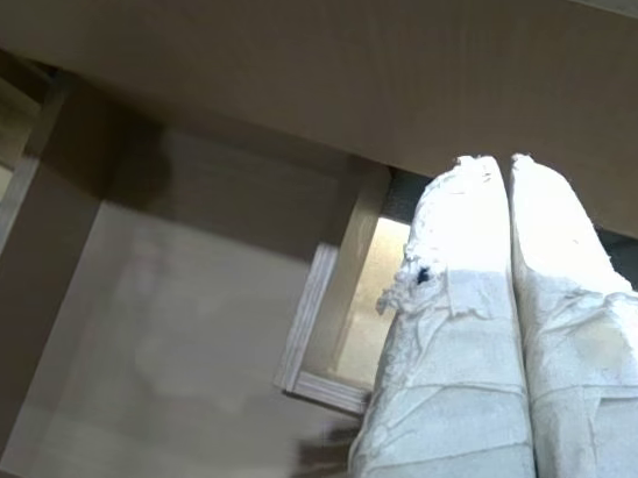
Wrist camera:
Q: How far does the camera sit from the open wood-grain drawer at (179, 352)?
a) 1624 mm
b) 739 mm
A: b) 739 mm
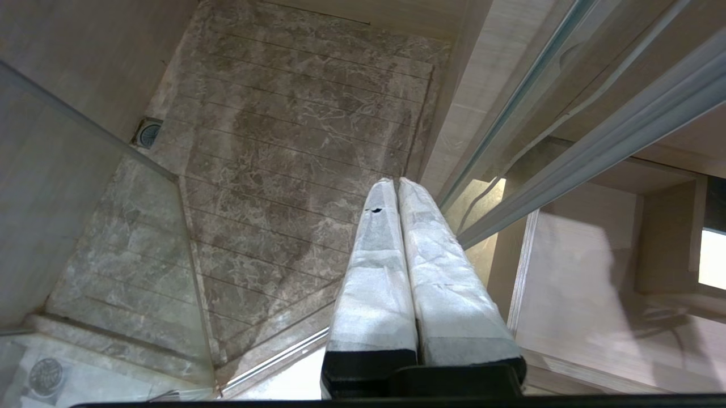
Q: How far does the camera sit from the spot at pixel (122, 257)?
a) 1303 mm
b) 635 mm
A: b) 635 mm
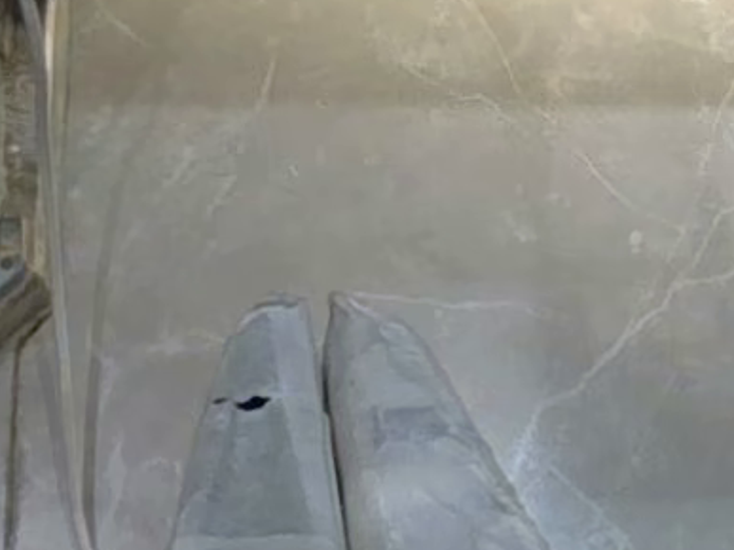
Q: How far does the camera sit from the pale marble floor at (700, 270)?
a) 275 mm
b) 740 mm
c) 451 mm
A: b) 740 mm
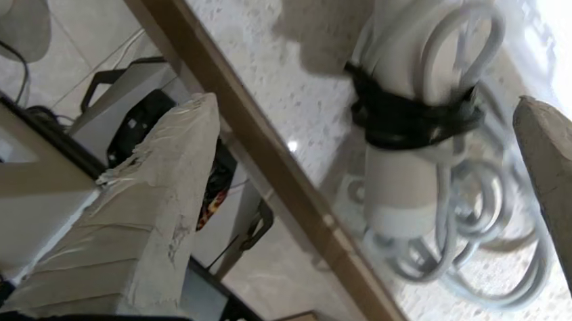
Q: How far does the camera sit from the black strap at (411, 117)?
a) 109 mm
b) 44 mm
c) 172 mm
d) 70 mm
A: c) 172 mm
